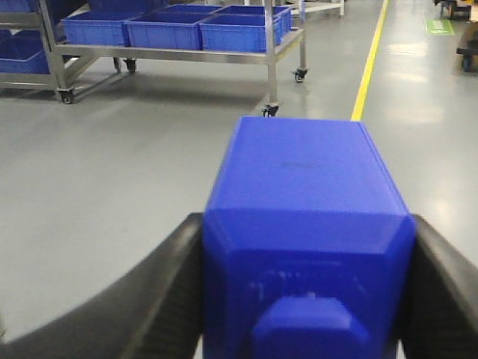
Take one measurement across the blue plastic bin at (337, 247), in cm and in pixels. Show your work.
Actual size ≈ 4.5 cm
Edges: (203, 247), (411, 247)
Size in pixels = 411 - 203 = 208 px
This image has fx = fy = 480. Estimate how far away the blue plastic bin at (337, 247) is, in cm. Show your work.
Distance = focal length * actual size / size in pixels = 480 * 4.5 / 208 = 10.4 cm
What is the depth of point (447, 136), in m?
2.58
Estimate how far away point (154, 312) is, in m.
0.08
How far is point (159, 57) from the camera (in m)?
2.82
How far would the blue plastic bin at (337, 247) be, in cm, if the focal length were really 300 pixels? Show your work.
Distance = focal length * actual size / size in pixels = 300 * 4.5 / 208 = 6.5 cm
